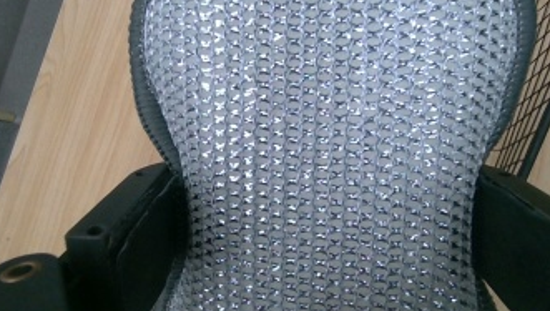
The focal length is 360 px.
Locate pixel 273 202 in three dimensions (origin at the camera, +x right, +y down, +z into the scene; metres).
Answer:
(0.000, 0.010, 0.081)

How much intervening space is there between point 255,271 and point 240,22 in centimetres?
5.6

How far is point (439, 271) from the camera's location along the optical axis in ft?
0.275

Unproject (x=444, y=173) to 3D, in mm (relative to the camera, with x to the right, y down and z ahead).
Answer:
(38, 4, 80)

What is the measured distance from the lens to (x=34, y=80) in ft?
3.988

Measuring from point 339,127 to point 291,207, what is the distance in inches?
0.81

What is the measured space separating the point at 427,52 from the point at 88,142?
13.76 inches

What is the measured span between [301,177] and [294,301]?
30 mm

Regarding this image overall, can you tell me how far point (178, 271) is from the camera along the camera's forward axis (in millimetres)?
87

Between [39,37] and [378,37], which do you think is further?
[39,37]

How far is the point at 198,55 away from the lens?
0.078 meters

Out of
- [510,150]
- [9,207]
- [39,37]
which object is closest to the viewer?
[510,150]

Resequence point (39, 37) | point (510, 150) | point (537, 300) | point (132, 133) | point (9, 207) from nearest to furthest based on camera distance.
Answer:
point (537, 300), point (510, 150), point (132, 133), point (9, 207), point (39, 37)

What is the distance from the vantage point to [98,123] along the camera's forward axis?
0.348 meters

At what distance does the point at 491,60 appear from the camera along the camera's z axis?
7.6cm

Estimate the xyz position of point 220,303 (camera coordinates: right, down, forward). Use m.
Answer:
(-0.013, 0.035, 0.084)

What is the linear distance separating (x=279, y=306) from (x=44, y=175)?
1.232 ft

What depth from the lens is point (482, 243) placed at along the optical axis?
0.080m

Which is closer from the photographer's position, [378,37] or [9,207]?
[378,37]

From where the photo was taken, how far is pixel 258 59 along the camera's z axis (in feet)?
0.254

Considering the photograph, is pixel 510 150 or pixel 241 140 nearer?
pixel 241 140

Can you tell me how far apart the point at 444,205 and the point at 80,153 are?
1.174 feet

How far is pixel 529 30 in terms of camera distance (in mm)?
77
